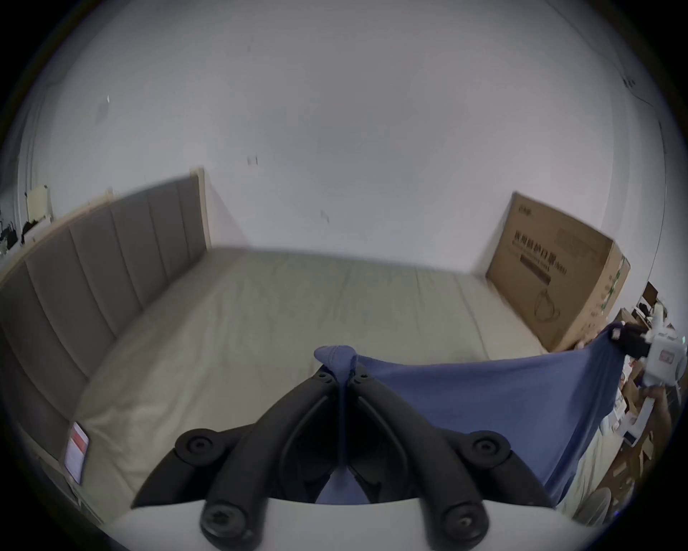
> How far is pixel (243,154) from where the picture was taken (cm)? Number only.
69.7
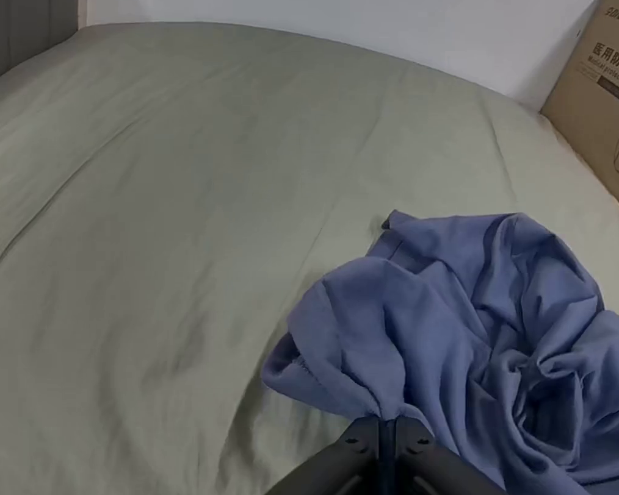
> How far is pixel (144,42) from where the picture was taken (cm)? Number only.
66.3
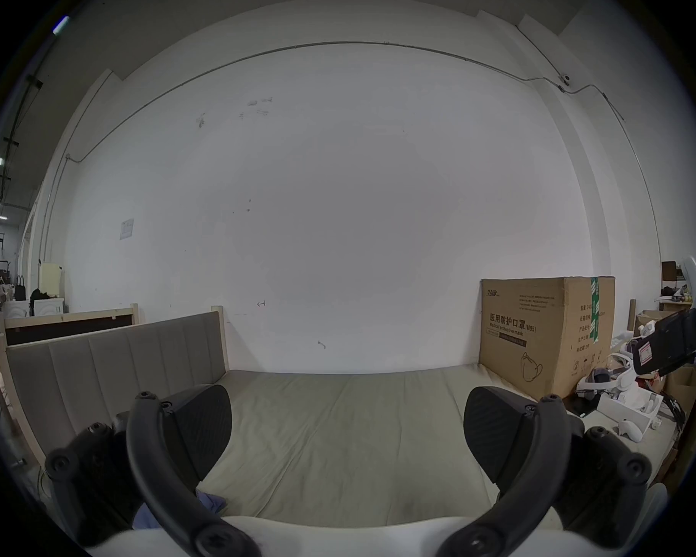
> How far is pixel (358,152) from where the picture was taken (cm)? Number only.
115.5
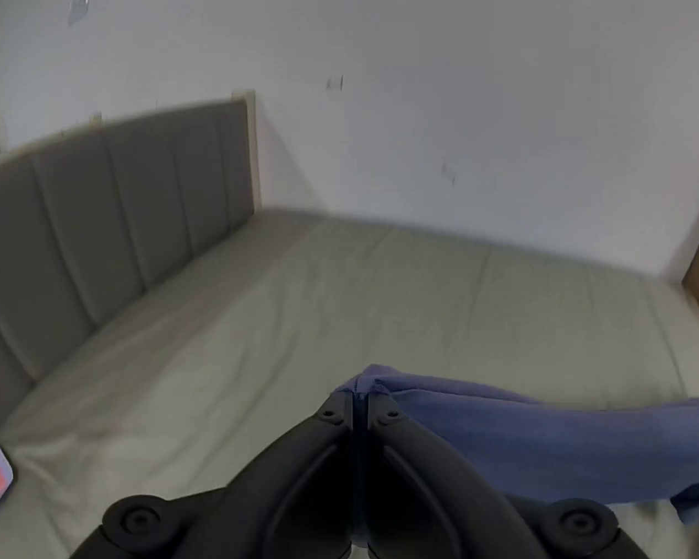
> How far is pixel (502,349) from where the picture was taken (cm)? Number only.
48.1
